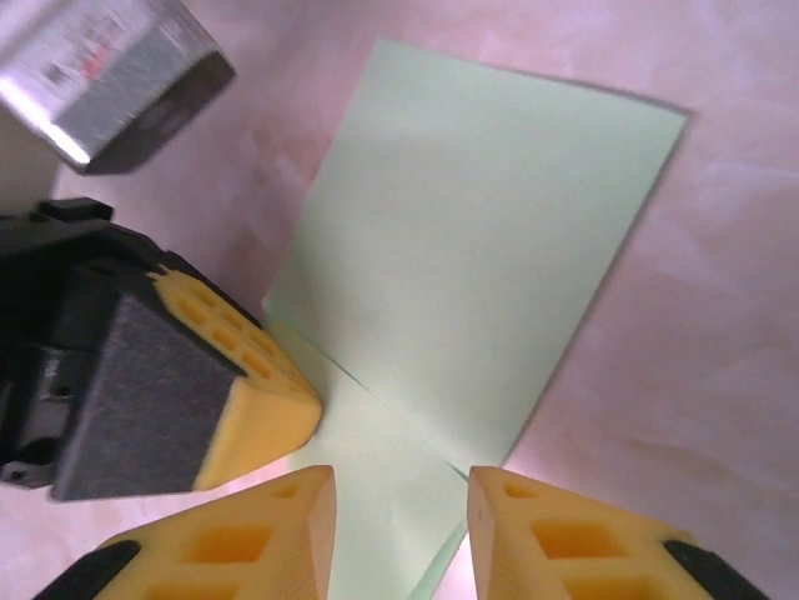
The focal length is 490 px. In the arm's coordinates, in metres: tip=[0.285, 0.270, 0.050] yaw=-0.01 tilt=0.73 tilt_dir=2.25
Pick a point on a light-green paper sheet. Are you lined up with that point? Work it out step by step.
Light-green paper sheet: pixel (478, 193)
Going straight down, the gripper lands at: (484, 449)
Offset right in the picture ≈ 0.000 m
Offset up in the picture ≈ 0.071 m
Picture right, in the arm's axes = (cos(yaw), sin(yaw)) = (cos(-0.01), sin(-0.01)) = (1.000, -0.010)
Picture up, in the arm's axes = (-sin(yaw), cos(yaw)) = (0.010, 1.000)
Move = offset right × picture right + offset up × picture up = 0.000 × (1.000, -0.010) + 0.071 × (0.010, 1.000) = (0.001, 0.071) m
New position = tip + move = (0.285, 0.270) + (0.001, 0.071) = (0.286, 0.341) m
Length of the move = √(0.001² + 0.071²) = 0.071 m
Lined up (within 0.02 m)? 0.071 ≥ 0.02, so no
